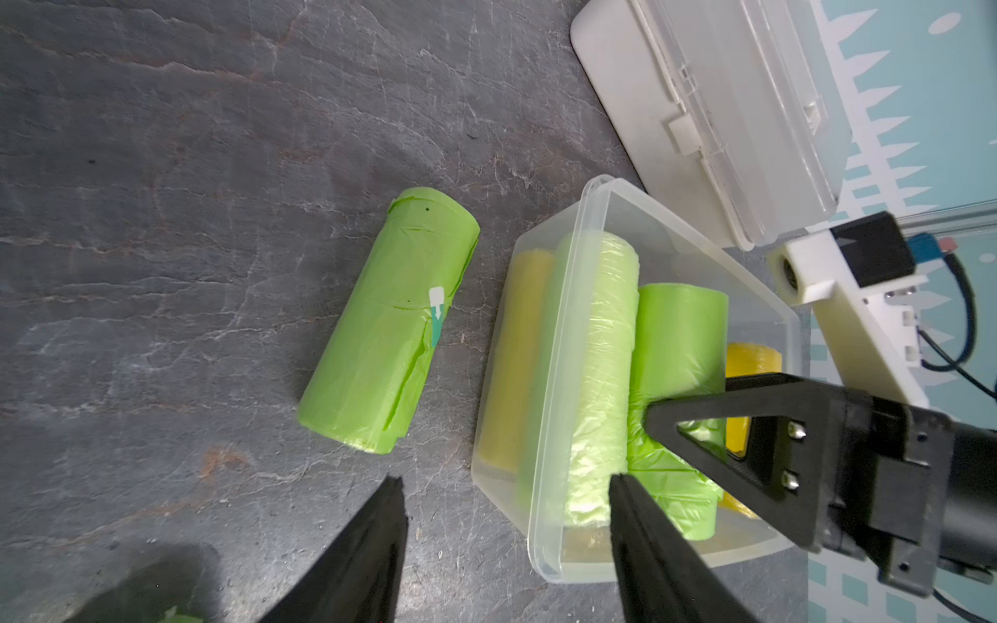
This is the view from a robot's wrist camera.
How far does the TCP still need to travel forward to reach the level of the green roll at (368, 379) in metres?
0.064 m
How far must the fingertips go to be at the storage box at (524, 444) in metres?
0.083 m
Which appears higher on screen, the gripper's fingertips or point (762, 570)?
the gripper's fingertips
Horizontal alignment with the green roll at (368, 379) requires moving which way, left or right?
left
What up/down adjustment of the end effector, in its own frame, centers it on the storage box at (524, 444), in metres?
down: 0.051 m
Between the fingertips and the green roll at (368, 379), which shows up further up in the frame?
the green roll at (368, 379)
